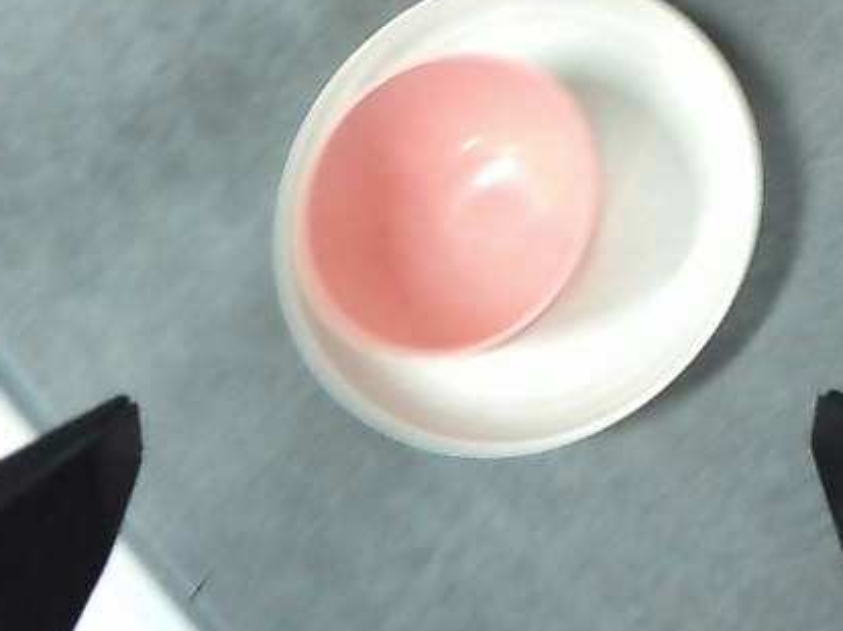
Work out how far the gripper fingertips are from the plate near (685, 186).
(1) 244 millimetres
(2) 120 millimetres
(1)
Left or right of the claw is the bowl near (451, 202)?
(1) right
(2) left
(2)
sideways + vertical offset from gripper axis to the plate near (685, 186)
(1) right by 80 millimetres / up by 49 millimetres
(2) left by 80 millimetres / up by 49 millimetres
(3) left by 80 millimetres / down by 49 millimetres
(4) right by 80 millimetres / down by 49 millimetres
(4)
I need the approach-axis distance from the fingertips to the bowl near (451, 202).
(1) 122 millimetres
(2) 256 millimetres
(2)
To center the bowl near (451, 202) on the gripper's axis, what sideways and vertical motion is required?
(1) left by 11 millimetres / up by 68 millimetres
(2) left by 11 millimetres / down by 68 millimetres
(2)
